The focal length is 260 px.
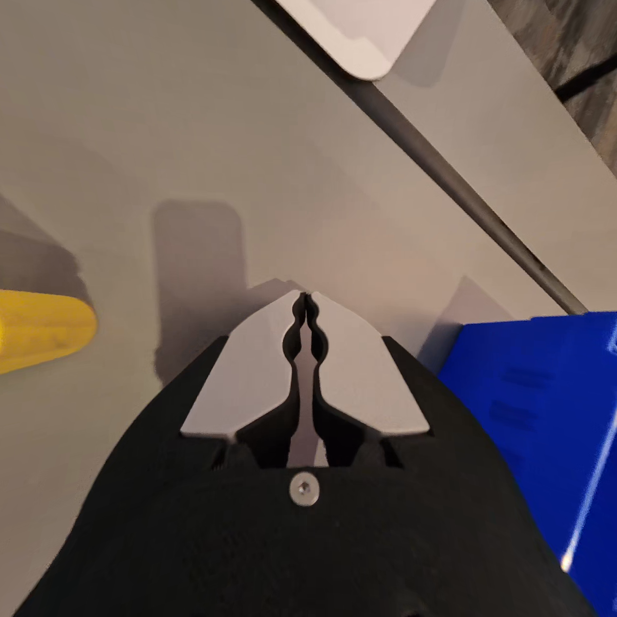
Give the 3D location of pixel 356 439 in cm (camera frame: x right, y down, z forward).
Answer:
(1.2, 3.4, 6.7)

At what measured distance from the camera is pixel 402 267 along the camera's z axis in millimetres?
198

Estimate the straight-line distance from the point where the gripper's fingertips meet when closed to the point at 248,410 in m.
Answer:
0.084

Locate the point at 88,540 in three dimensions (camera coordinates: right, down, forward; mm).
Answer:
(-40, 42, 47)

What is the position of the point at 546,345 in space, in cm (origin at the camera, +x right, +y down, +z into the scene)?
(13.6, 2.1, 14.8)

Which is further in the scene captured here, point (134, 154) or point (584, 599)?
point (134, 154)

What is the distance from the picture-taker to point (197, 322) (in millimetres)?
150

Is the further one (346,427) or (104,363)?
(104,363)

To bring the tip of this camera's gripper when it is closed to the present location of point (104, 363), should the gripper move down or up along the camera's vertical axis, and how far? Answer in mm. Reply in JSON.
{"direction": "down", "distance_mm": 35}

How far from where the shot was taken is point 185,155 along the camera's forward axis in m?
0.149

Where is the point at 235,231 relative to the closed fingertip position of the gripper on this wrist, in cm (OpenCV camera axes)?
(-4.3, -4.1, 1.3)

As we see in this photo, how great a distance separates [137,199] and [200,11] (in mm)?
121

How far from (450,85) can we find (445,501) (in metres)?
0.294

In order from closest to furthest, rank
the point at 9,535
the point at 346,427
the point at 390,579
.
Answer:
the point at 390,579
the point at 346,427
the point at 9,535

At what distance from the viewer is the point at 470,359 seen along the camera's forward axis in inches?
7.36

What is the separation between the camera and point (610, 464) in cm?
23.2

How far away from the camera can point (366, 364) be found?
0.084 meters

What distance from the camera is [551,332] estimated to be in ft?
0.490

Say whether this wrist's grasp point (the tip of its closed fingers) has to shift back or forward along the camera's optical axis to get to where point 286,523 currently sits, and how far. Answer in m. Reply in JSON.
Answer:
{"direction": "back", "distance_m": 0.099}

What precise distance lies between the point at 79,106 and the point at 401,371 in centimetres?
19.9

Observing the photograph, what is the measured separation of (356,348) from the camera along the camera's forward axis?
91mm

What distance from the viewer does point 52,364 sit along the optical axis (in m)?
0.128

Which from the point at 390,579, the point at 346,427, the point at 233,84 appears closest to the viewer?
the point at 390,579

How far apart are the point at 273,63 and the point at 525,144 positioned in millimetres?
240

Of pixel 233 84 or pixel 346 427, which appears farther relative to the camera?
pixel 233 84

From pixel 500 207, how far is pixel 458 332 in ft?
0.401

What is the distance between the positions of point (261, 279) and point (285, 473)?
124mm
